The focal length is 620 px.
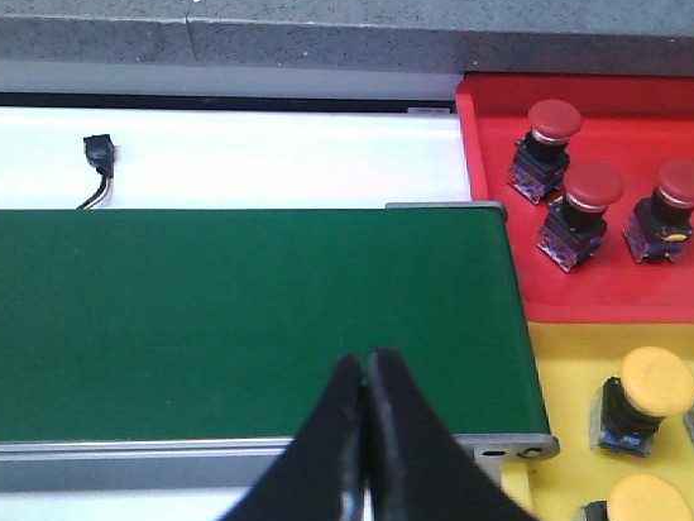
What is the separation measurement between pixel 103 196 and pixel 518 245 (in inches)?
12.66

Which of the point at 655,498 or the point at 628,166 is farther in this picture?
the point at 628,166

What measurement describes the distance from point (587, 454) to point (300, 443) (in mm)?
336

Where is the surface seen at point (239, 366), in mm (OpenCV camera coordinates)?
(-56, 55, 333)

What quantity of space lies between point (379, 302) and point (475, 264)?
64mm

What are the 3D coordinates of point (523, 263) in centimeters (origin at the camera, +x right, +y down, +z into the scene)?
(13.0, 0.2, 45.4)

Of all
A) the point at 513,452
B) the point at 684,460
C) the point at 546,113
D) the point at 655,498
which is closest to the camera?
the point at 655,498

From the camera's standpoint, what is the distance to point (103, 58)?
50.6 centimetres

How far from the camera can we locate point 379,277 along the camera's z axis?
14.44 inches

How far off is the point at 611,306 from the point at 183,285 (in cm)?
26.5

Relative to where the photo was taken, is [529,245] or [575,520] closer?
[575,520]

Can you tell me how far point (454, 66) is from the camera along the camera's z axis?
0.50 metres

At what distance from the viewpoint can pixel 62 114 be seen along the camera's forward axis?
1.806 feet

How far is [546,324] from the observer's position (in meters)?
0.39

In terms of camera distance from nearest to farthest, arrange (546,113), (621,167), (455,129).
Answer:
(546,113), (621,167), (455,129)

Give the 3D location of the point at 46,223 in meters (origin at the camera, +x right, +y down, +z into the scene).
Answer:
(-0.183, -0.023, 0.387)

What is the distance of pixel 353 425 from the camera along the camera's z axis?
87 millimetres

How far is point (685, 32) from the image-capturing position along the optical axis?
1.543 ft

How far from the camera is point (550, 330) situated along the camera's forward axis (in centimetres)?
39.4

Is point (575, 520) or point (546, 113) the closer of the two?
point (575, 520)

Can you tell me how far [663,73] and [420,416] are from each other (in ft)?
1.67

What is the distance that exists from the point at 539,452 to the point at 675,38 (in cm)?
34.5

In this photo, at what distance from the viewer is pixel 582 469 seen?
366mm
